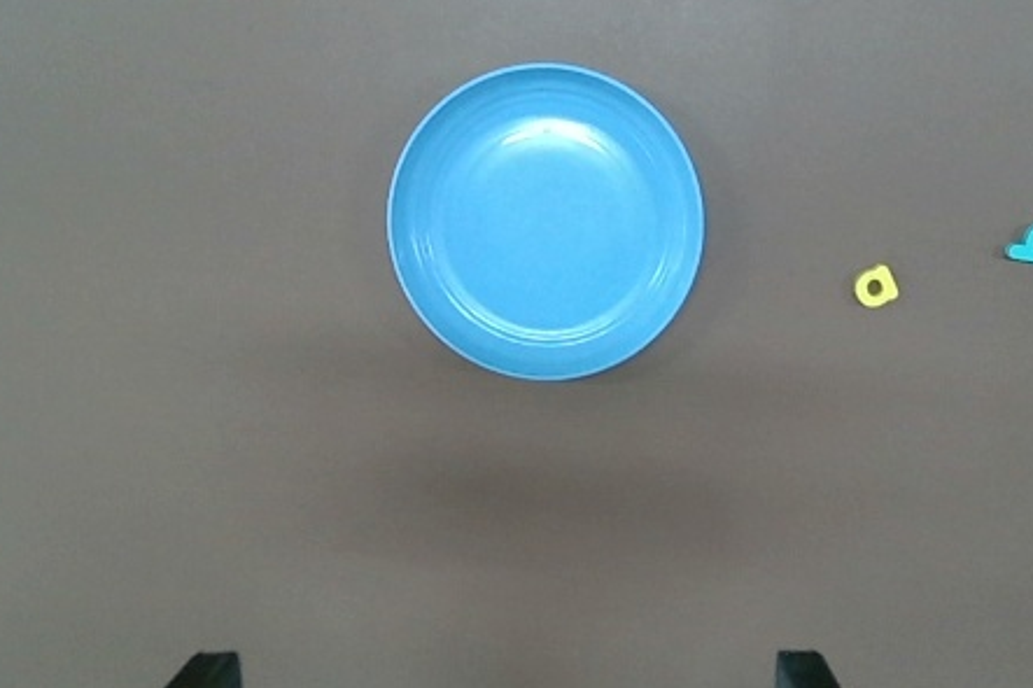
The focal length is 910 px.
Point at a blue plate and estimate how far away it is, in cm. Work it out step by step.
Pixel: (544, 215)
Edge pixels: (388, 221), (703, 221)
Apparent span = 703 − 388 = 315 px
Real span ≈ 19.7 cm
Distance from the camera = focal length × real span / apparent span = 910 × 19.7 / 315 = 56.9 cm
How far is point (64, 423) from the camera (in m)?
0.628
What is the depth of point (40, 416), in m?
0.628
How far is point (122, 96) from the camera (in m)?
0.580
